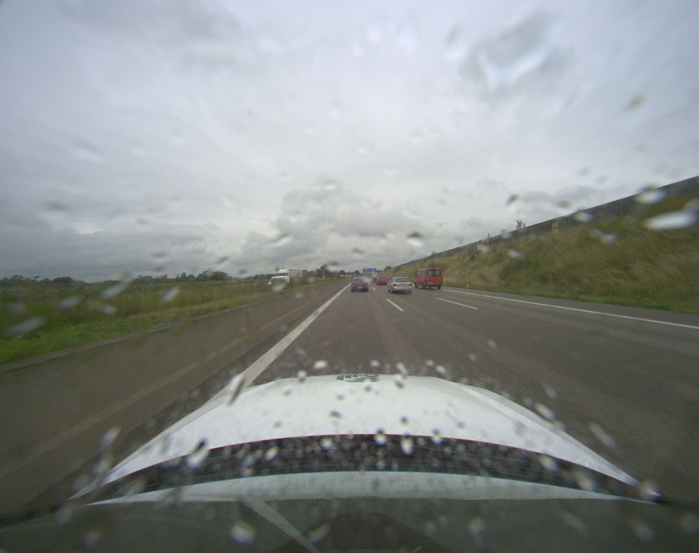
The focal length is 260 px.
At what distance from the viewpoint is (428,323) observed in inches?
331

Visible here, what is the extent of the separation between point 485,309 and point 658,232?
59.2 ft

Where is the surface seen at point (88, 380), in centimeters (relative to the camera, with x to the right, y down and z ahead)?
(-238, 93, 234)

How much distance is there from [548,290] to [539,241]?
15196mm

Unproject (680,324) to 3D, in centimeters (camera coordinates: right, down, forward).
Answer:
(931, 141, 747)

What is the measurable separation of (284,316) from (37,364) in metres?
6.38

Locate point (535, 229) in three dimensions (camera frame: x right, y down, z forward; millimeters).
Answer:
(25701, -6336, 37144)

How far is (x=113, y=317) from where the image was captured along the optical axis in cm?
414

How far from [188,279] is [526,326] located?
9480 millimetres

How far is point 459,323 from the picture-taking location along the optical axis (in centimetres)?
827

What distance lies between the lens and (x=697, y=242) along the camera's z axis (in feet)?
50.1

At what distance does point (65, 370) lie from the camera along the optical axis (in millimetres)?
2185

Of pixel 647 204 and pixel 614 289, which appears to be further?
pixel 647 204

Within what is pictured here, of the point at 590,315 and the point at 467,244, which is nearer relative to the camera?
the point at 590,315

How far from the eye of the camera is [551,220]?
3402cm

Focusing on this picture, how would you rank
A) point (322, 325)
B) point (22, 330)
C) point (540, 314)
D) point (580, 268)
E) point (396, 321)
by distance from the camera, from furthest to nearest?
point (580, 268) > point (540, 314) > point (396, 321) > point (322, 325) > point (22, 330)

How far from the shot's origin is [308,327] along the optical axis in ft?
25.8

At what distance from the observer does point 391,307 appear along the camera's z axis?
12.5m

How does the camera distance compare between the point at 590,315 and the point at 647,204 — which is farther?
the point at 647,204

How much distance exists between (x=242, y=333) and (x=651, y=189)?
33.6 meters

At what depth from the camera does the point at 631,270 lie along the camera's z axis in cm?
1684

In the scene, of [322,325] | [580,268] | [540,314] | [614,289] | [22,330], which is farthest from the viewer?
[580,268]

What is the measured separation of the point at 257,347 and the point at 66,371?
3630 mm
